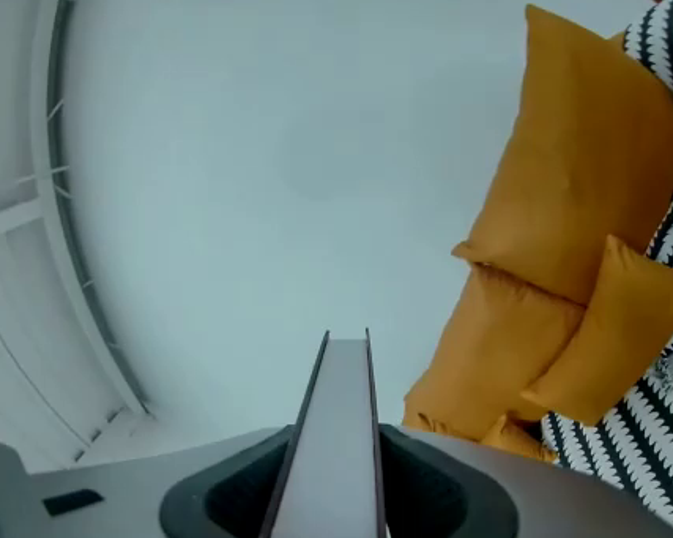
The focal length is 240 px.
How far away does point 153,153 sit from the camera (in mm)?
727

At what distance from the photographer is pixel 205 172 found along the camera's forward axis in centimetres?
70.9

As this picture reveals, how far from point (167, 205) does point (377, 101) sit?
791mm

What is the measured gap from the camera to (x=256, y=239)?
0.747 m

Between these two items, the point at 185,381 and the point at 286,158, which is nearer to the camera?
the point at 286,158

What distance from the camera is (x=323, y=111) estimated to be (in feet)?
1.843

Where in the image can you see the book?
(325, 488)

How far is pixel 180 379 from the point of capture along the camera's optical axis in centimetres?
124.7

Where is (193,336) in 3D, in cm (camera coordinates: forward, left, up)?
(104.3, 71.7, -31.8)

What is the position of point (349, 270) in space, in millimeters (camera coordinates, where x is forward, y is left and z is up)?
(701, -37, -4)

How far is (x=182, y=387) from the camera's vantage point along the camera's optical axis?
1.288 metres

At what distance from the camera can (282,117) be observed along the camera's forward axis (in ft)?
1.943

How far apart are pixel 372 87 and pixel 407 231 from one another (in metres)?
0.366

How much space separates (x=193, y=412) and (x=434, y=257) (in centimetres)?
189.0

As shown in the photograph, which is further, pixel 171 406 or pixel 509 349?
pixel 171 406

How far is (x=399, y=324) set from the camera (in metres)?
0.714

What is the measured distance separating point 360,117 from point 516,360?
65.7 centimetres

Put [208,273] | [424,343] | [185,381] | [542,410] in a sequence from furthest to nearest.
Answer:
1. [185,381]
2. [208,273]
3. [424,343]
4. [542,410]
